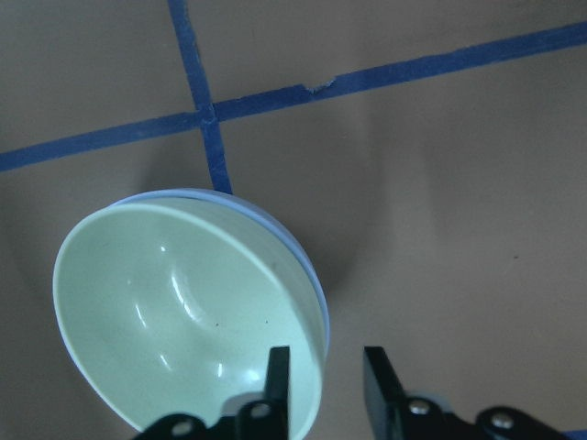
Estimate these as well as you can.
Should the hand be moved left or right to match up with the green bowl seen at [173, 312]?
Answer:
left
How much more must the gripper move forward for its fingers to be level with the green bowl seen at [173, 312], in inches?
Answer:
3.4
